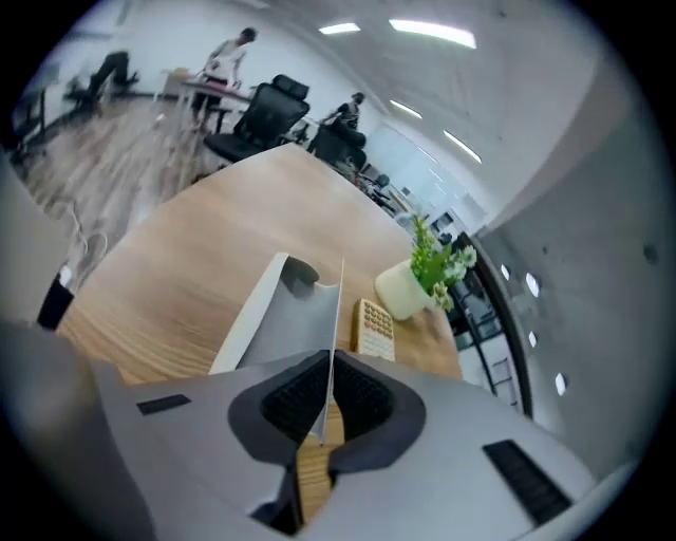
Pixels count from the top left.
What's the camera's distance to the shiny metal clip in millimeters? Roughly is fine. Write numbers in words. Not in frame.
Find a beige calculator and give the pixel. x=372, y=325
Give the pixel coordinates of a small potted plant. x=424, y=265
